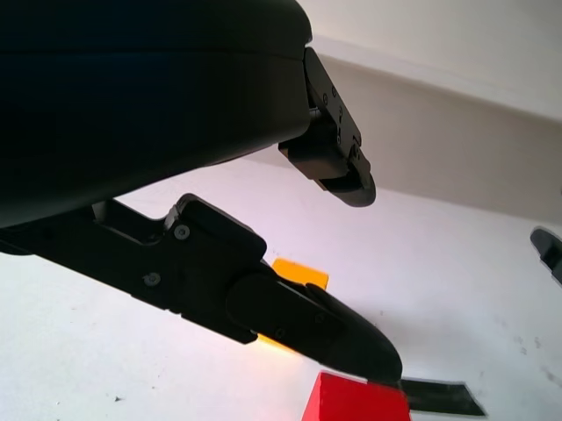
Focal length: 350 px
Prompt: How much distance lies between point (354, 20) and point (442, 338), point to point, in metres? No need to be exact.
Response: Approximately 0.45 metres.

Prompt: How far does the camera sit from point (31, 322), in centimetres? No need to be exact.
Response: Approximately 23 centimetres.

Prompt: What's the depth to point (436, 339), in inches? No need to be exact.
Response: Approximately 12 inches.

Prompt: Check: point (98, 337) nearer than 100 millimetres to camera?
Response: No.

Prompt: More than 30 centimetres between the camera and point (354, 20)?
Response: Yes.

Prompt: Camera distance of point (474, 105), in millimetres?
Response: Approximately 585 millimetres.

